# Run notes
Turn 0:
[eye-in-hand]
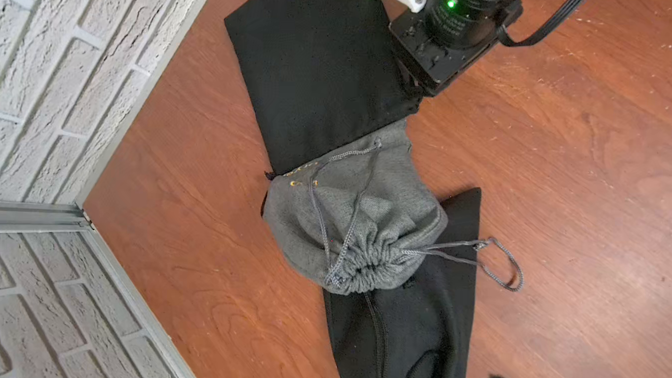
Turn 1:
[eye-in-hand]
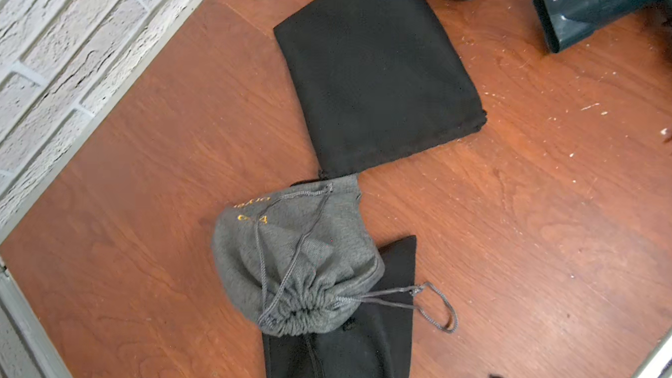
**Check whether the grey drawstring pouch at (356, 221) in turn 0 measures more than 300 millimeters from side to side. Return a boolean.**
False

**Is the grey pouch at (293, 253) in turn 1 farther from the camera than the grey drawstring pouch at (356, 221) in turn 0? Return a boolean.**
False

